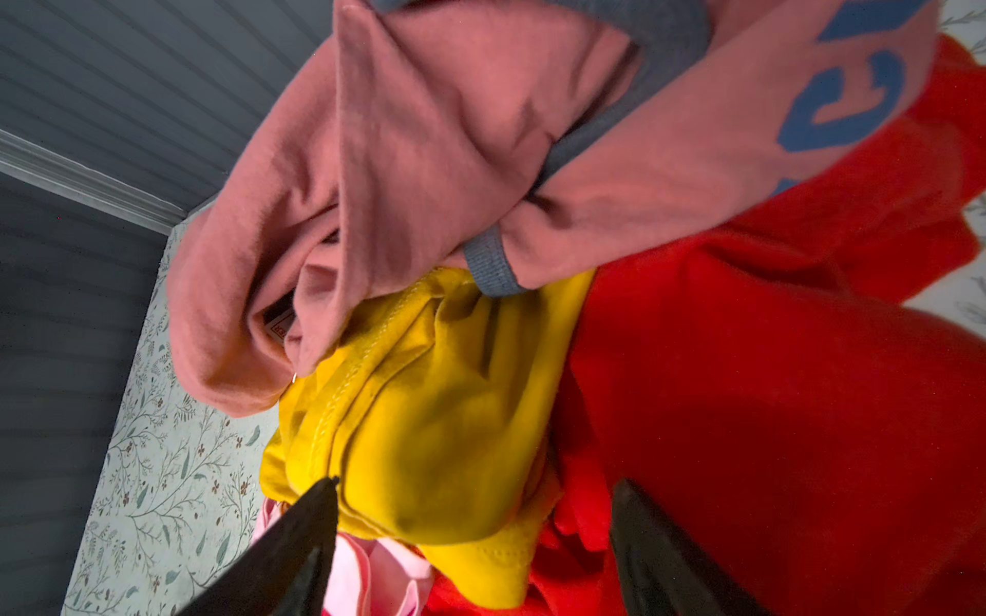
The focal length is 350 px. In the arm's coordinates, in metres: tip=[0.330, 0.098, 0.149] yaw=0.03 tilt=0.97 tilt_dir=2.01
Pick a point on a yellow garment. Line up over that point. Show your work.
Yellow garment: pixel (419, 416)
Where the gripper would land: (494, 492)
Offset right in the image ≈ -0.018 m
Offset up in the image ≈ 0.021 m
Image right, in the arm's axes = (cos(yaw), sin(yaw)) = (cos(0.03), sin(0.03)) = (1.000, 0.030)
Image up, in the arm's axes = (-sin(yaw), cos(yaw)) = (-0.030, 1.000)
Move = offset right * image right + offset up * image up = -0.018 * (1.000, 0.030) + 0.021 * (-0.030, 1.000) = (-0.019, 0.020) m
New position = tip + move = (0.330, 0.098) + (-0.019, 0.020) = (0.311, 0.118) m
Length of the move = sqrt((-0.019)^2 + 0.020^2) = 0.028 m
Lined up before the move (within 0.02 m)? 0.028 >= 0.02, so no
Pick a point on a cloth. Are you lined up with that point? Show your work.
Cloth: pixel (381, 578)
Where the gripper would land: (494, 492)
Offset right in the image ≈ -0.084 m
Offset up in the image ≈ -0.041 m
Image right, in the arm's axes = (cos(yaw), sin(yaw)) = (cos(0.03), sin(0.03)) = (1.000, 0.030)
Image up, in the arm's axes = (-sin(yaw), cos(yaw)) = (-0.030, 1.000)
Move = offset right * image right + offset up * image up = -0.084 * (1.000, 0.030) + (-0.041) * (-0.030, 1.000) = (-0.083, -0.044) m
New position = tip + move = (0.330, 0.098) + (-0.083, -0.044) = (0.247, 0.054) m
Length of the move = sqrt((-0.083)^2 + (-0.044)^2) = 0.094 m
Lined up (within 0.02 m)? 0.094 >= 0.02, so no
